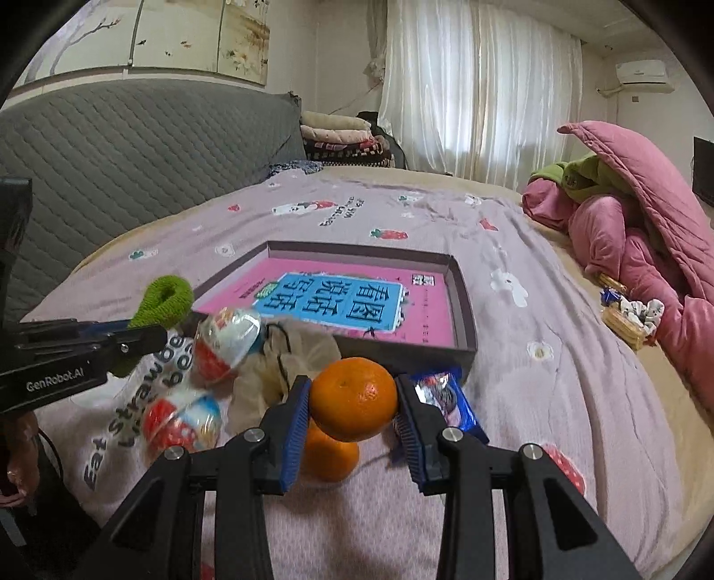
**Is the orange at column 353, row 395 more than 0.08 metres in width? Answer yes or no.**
No.

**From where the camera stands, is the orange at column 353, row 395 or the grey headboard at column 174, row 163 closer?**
orange

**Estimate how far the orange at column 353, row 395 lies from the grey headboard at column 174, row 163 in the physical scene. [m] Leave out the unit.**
1.050

